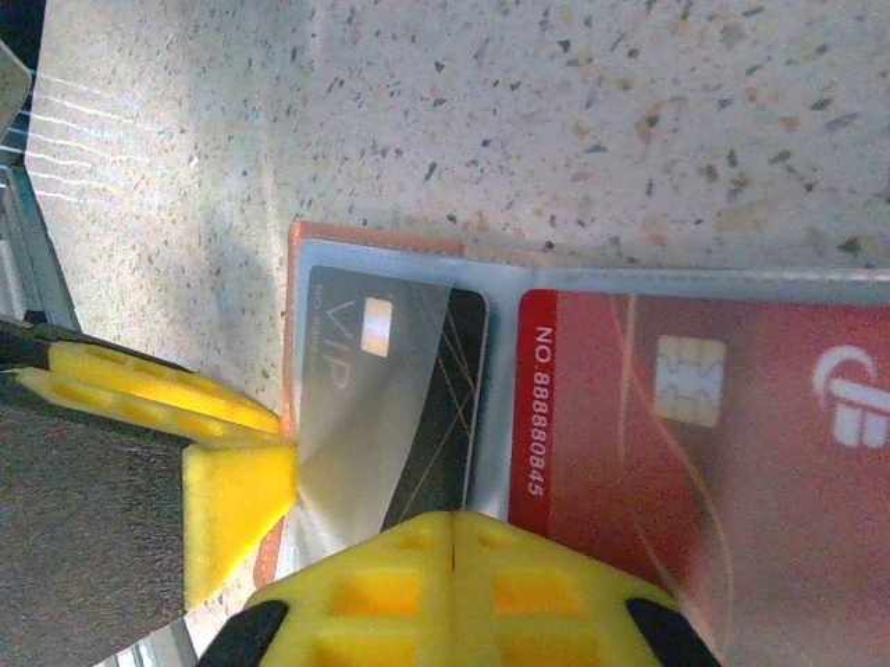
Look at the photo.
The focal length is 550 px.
Is the red credit card at pixel [702, 438] less or more of a hazard to an arm working on the right side of the view than to one on the left?
More.

For a person facing the camera, which one is on their left, the red credit card at pixel [702, 438] or the black VIP credit card at pixel [394, 346]?
The red credit card.

